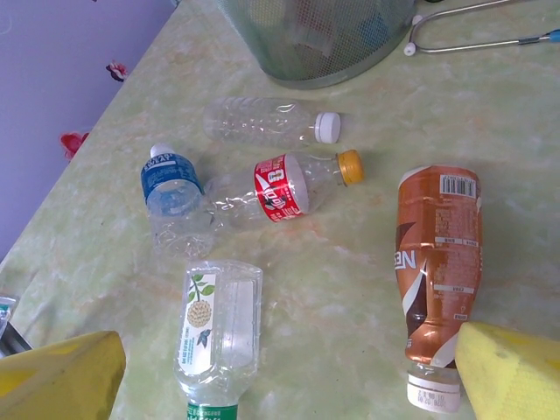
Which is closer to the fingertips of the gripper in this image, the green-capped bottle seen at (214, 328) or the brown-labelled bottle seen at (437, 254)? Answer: The brown-labelled bottle.
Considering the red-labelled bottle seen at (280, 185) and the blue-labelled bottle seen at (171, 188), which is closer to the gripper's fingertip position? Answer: The red-labelled bottle.
